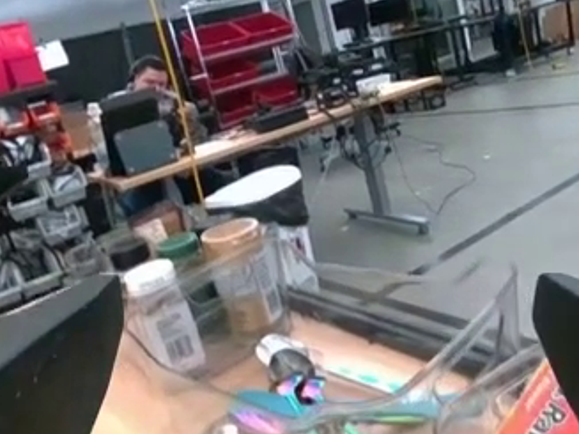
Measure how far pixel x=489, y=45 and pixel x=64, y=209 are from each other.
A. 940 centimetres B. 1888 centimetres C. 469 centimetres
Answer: C
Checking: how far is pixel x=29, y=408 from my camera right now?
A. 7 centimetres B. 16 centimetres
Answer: A
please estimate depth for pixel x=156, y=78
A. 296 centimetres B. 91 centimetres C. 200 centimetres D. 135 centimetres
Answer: A
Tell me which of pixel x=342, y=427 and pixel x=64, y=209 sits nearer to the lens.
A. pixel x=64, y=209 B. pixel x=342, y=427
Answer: B
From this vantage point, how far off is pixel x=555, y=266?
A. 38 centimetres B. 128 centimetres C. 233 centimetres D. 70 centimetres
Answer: C
